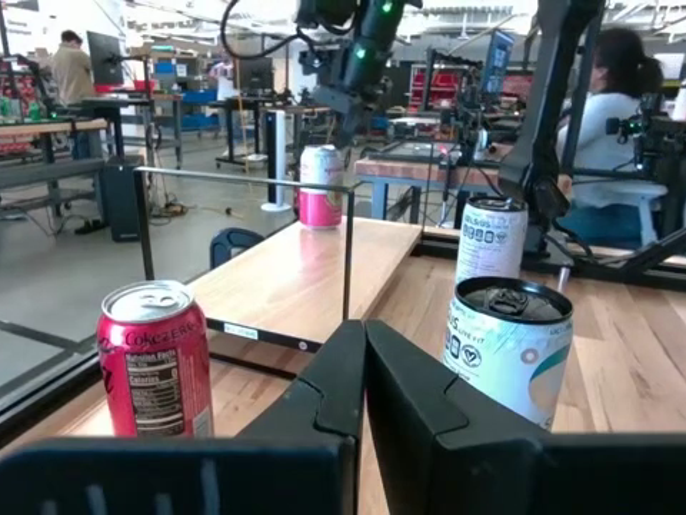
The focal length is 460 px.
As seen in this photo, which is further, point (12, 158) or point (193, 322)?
point (12, 158)

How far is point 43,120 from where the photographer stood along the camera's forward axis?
3.041m

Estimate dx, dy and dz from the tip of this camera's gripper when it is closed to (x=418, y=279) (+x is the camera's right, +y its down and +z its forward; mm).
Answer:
(101, 12, 562)

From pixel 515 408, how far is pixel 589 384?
275 millimetres

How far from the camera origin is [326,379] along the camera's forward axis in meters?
0.074

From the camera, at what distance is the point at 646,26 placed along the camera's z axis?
3.963 m

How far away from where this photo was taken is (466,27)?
390.2cm

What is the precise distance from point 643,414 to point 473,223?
0.706 feet

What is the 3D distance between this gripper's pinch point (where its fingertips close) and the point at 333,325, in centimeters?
32.2

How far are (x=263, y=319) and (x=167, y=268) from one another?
2528 millimetres

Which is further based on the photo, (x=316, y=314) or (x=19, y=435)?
(x=316, y=314)

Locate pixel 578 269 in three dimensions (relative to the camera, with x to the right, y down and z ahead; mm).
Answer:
(349, 18, 702)

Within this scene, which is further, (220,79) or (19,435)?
(220,79)

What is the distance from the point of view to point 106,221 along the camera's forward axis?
3.595 m

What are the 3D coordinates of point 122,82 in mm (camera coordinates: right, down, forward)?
(-1922, -1522, 3932)

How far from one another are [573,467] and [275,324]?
15.77 inches

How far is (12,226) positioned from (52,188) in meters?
0.435

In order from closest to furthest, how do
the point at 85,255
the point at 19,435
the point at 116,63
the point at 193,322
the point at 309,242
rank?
1. the point at 193,322
2. the point at 19,435
3. the point at 309,242
4. the point at 85,255
5. the point at 116,63

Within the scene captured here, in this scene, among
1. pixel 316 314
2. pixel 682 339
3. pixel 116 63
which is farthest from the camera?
pixel 116 63

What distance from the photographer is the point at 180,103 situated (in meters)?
4.266

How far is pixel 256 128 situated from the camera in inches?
179.62

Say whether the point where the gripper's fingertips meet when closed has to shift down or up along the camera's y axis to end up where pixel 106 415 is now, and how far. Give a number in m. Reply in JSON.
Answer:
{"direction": "down", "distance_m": 0.107}

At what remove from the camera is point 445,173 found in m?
1.708

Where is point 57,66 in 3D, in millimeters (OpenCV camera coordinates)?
(-2067, -1383, 3248)

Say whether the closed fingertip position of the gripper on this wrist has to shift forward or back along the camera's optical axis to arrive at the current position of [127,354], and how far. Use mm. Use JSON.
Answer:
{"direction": "forward", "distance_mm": 146}

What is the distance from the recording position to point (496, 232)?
41.8 cm

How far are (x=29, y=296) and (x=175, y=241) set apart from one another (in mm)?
1002
